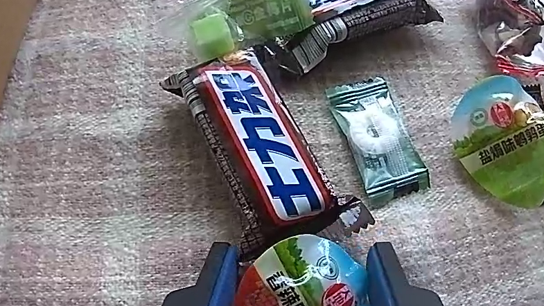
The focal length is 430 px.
The object referred to as the green package seen at (389, 164) is roughly 46 millimetres long.
